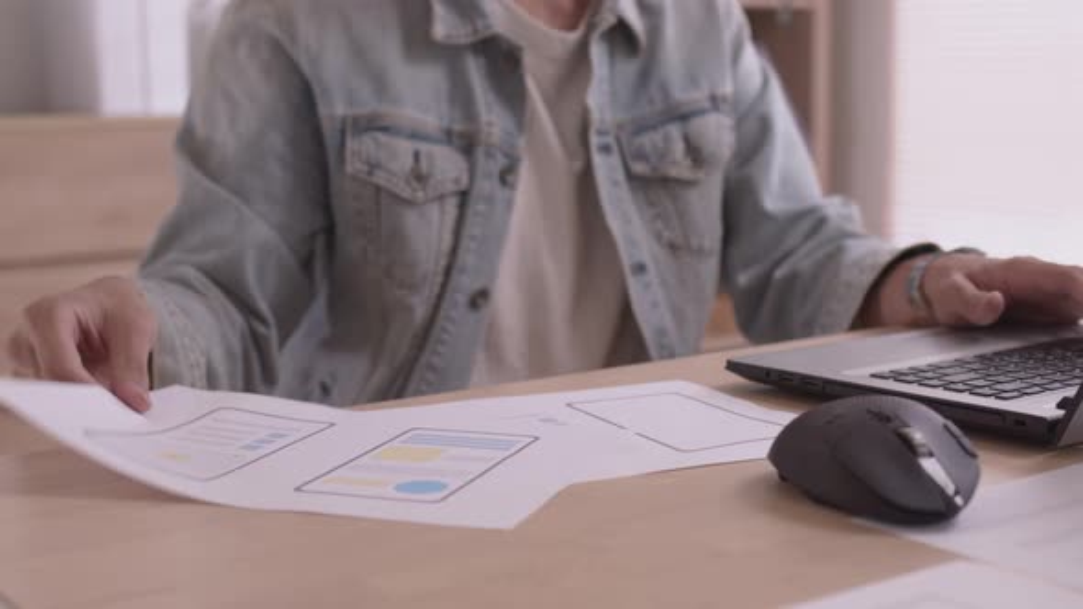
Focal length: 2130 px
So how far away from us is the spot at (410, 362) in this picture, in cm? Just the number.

176

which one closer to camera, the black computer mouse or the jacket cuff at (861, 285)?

black computer mouse

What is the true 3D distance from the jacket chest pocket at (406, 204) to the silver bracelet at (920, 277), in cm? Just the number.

43

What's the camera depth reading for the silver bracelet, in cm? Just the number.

158

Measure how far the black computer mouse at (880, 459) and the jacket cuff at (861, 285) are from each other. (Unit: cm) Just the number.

60

